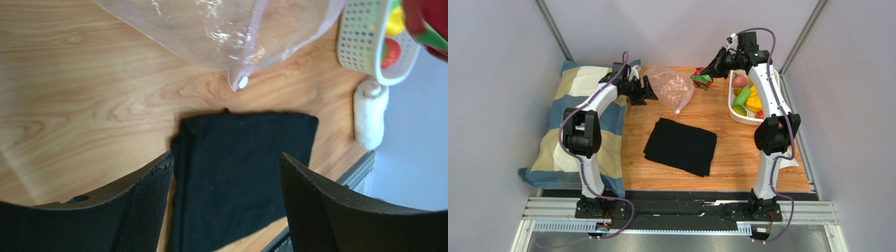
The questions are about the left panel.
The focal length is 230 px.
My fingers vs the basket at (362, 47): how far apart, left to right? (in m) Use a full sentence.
The lateral shift required before the jaws line up with the basket at (362, 47) is 0.231 meters right.
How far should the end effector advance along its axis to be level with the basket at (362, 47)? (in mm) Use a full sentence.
Moving straight along its axis, the tool tip reaches the level of the basket at (362, 47) after 274 millimeters.
